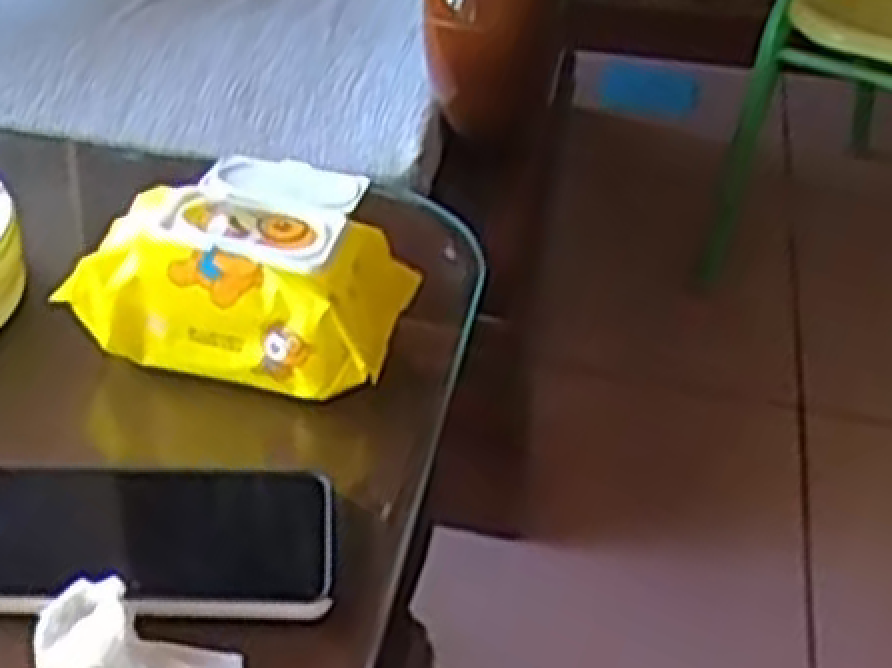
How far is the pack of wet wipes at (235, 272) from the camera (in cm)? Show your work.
Opposite edges: (78, 260), (385, 364)
Actual span ≈ 17.4 cm
Apparent span = √((385 - 78)² + (364 - 260)²) = 324 px
Focal length ≈ 1310 px
Depth = focal length × actual span / apparent span = 1310 × 17.4 / 324 = 70.4 cm
